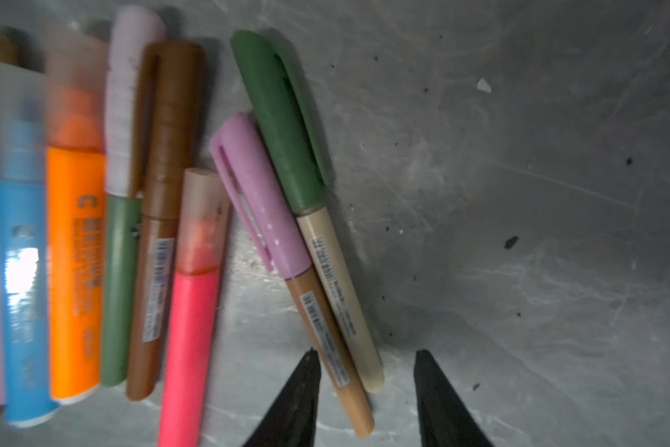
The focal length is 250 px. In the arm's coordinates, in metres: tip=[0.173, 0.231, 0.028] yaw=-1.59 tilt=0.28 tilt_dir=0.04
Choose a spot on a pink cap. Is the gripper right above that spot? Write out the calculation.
Pink cap: at (261, 196)
Where the gripper would land: (362, 340)
Offset right in the picture ≈ -0.035 m
Offset up in the picture ≈ 0.057 m
Picture right, in the arm's axes = (cos(yaw), sin(yaw)) = (cos(-1.59), sin(-1.59)) = (-0.019, -1.000)
Picture up, in the arm's axes = (-sin(yaw), cos(yaw)) = (1.000, -0.019)
Move = offset right * picture right + offset up * picture up = -0.035 * (-0.019, -1.000) + 0.057 * (1.000, -0.019) = (0.058, 0.034) m
Goal = tip + move = (0.173, 0.231) + (0.058, 0.034) = (0.231, 0.265) m
Length of the move = sqrt(0.058^2 + 0.034^2) = 0.067 m
Lined up (within 0.02 m)? 0.067 >= 0.02, so no
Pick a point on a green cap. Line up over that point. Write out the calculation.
Green cap: at (280, 117)
Where the gripper would land: (362, 340)
Offset right in the picture ≈ -0.028 m
Offset up in the picture ≈ 0.082 m
Picture right, in the arm's axes = (cos(yaw), sin(yaw)) = (cos(-1.59), sin(-1.59)) = (-0.019, -1.000)
Picture up, in the arm's axes = (-sin(yaw), cos(yaw)) = (1.000, -0.019)
Move = offset right * picture right + offset up * picture up = -0.028 * (-0.019, -1.000) + 0.082 * (1.000, -0.019) = (0.083, 0.026) m
Goal = tip + move = (0.173, 0.231) + (0.083, 0.026) = (0.256, 0.257) m
Length of the move = sqrt(0.083^2 + 0.026^2) = 0.087 m
Lined up to begin with (within 0.02 m)? 0.087 >= 0.02, so no
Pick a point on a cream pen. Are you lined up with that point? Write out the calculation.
Cream pen: at (339, 282)
Where the gripper would land: (362, 340)
Offset right in the picture ≈ -0.008 m
Offset up in the picture ≈ 0.025 m
Picture right, in the arm's axes = (cos(yaw), sin(yaw)) = (cos(-1.59), sin(-1.59)) = (-0.019, -1.000)
Picture up, in the arm's axes = (-sin(yaw), cos(yaw)) = (1.000, -0.019)
Move = offset right * picture right + offset up * picture up = -0.008 * (-0.019, -1.000) + 0.025 * (1.000, -0.019) = (0.025, 0.008) m
Goal = tip + move = (0.173, 0.231) + (0.025, 0.008) = (0.198, 0.239) m
Length of the move = sqrt(0.025^2 + 0.008^2) = 0.026 m
Lined up (within 0.02 m)? 0.026 >= 0.02, so no
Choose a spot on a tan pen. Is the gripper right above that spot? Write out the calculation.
Tan pen: at (319, 321)
Where the gripper would land: (362, 340)
Offset right in the picture ≈ -0.017 m
Offset up in the picture ≈ 0.011 m
Picture right, in the arm's axes = (cos(yaw), sin(yaw)) = (cos(-1.59), sin(-1.59)) = (-0.019, -1.000)
Picture up, in the arm's axes = (-sin(yaw), cos(yaw)) = (1.000, -0.019)
Move = offset right * picture right + offset up * picture up = -0.017 * (-0.019, -1.000) + 0.011 * (1.000, -0.019) = (0.011, 0.017) m
Goal = tip + move = (0.173, 0.231) + (0.011, 0.017) = (0.184, 0.248) m
Length of the move = sqrt(0.011^2 + 0.017^2) = 0.02025 m
Lined up (within 0.02 m)? 0.02025 >= 0.02, so no
